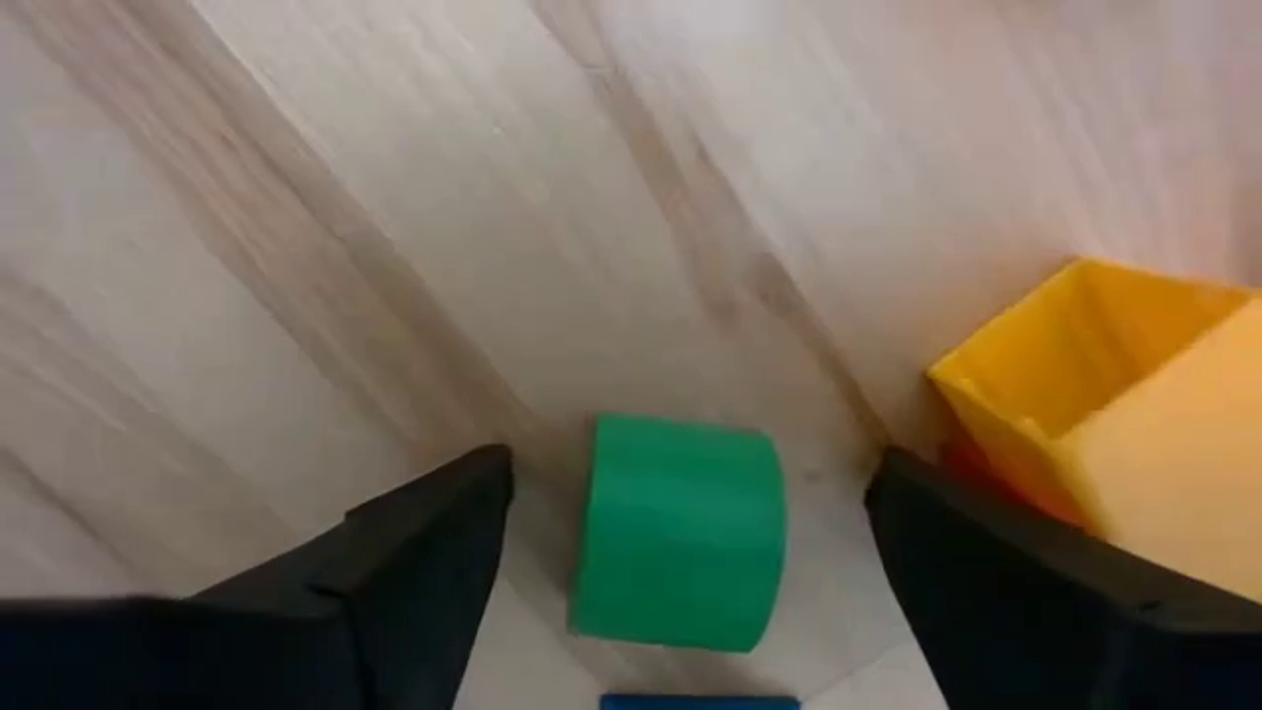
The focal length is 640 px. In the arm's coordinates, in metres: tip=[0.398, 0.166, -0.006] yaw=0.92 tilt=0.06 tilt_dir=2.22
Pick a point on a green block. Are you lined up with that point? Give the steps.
Green block: at (681, 531)
Going straight down, the gripper lands at: (693, 466)
Error right in the picture ≈ -0.004 m
Error up in the picture ≈ 0.001 m
Picture right, in the arm's axes = (cos(yaw), sin(yaw)) = (cos(0.92), sin(0.92)) = (0.606, 0.796)
Picture up, in the arm's axes = (-sin(yaw), cos(yaw)) = (-0.796, 0.606)
Move = error right × picture right + error up × picture up = -0.004 × (0.606, 0.796) + 0.001 × (-0.796, 0.606) = (-0.003, -0.003) m
New position = tip + move = (0.398, 0.166) + (-0.003, -0.003) = (0.395, 0.163) m
Length of the move = √((-0.003)² + (-0.003)²) = 0.004 m
Lined up (within 0.02 m)? 0.004 < 0.02, so yes
